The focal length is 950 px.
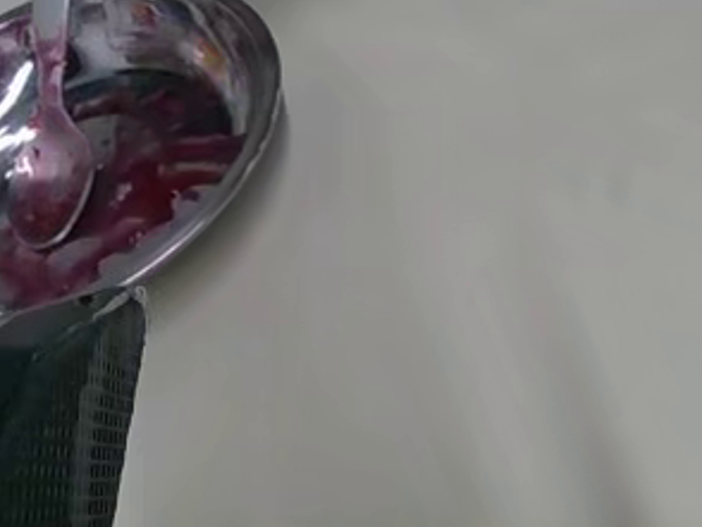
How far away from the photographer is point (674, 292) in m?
0.221

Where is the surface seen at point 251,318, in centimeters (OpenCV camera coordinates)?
(-2.5, 1.4, 24.8)

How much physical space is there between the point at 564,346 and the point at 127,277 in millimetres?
107

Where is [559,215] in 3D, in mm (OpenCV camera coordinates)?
(54, -12, 243)

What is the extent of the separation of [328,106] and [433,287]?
0.077 m

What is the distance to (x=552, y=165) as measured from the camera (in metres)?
0.253

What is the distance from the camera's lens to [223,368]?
0.241 meters

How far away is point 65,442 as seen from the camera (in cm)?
8.0

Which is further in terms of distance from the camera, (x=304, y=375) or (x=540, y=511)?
(x=304, y=375)

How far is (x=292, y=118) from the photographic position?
28.7cm

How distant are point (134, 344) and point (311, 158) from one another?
6.99 inches

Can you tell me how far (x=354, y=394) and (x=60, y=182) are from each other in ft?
0.416

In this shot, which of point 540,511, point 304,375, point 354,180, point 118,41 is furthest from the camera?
point 118,41

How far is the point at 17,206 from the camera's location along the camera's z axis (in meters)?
0.294

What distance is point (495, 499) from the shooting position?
202 mm

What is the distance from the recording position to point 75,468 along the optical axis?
8.1 cm

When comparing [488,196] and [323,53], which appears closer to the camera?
[488,196]

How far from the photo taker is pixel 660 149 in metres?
0.247

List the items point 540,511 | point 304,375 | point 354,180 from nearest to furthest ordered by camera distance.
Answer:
point 540,511
point 304,375
point 354,180

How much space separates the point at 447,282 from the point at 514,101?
0.212 feet

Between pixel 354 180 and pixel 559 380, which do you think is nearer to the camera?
pixel 559 380

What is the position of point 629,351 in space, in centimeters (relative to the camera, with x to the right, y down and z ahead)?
(6.4, 2.0, 21.5)

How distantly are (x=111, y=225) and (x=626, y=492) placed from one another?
0.538 ft
